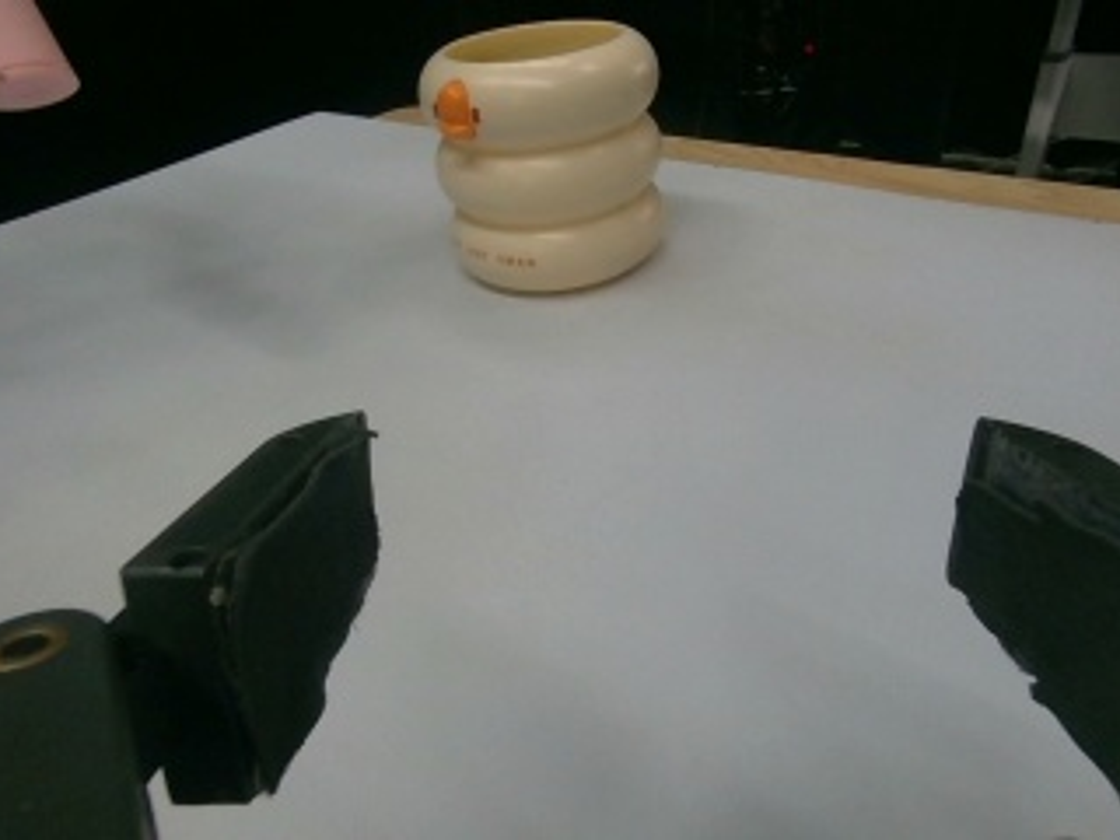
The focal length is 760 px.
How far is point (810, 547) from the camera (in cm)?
21.3
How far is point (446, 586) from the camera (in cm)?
21.6
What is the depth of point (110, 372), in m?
0.334
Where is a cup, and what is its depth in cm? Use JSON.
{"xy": [540, 89], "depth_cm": 29.1}
